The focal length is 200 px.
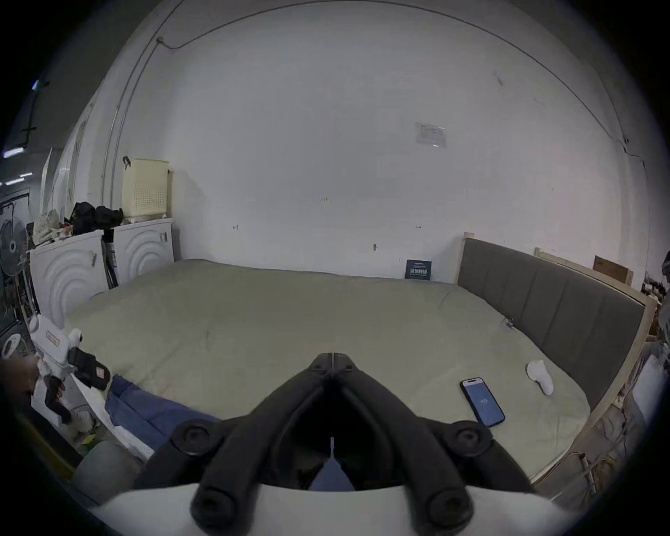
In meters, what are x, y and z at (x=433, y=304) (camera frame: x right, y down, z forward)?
(0.454, 0.165, 0.834)

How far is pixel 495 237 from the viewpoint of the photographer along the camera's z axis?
1142mm

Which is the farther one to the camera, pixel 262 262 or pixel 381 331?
pixel 262 262

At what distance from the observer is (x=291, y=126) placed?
1.103 m

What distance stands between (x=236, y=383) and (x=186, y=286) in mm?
718

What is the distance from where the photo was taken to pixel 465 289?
1.029m

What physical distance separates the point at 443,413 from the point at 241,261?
1460 mm

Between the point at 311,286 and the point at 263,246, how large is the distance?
1.802ft

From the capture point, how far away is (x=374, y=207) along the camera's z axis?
1.201 m

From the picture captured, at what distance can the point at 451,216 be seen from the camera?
3.789 ft

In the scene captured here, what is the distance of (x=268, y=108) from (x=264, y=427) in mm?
1646

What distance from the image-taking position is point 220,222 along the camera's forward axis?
1.321 meters

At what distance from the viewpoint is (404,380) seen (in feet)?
1.364

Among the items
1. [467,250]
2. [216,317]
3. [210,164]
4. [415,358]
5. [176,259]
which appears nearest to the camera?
[415,358]

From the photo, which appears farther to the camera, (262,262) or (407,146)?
(262,262)

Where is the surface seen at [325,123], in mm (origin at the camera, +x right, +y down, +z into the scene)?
(-63, -958, 1081)

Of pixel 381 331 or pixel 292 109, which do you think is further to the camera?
pixel 292 109

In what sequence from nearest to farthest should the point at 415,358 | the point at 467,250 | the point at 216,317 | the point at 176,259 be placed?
the point at 415,358
the point at 216,317
the point at 467,250
the point at 176,259

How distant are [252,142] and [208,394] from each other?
147.2 centimetres

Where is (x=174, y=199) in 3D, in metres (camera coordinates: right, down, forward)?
(-1.418, -0.613, 1.309)

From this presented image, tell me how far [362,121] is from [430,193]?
2.131 ft

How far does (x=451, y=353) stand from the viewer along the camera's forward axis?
49.3 centimetres

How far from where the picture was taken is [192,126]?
44.28 inches
